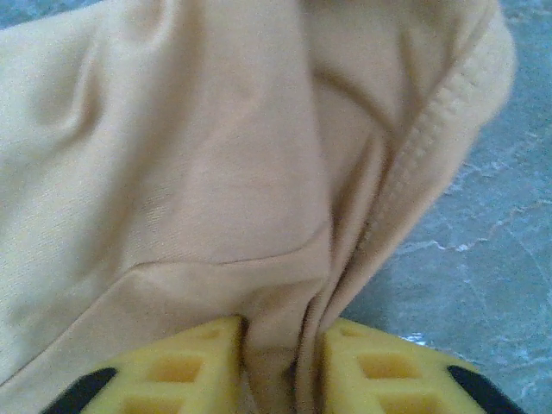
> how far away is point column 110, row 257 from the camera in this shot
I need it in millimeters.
88
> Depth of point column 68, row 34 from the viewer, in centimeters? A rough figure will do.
8
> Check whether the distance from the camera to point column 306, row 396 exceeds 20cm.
Nope.
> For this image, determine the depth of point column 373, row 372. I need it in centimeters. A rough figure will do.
7
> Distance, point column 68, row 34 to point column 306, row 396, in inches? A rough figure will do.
4
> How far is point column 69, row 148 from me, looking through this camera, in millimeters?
83
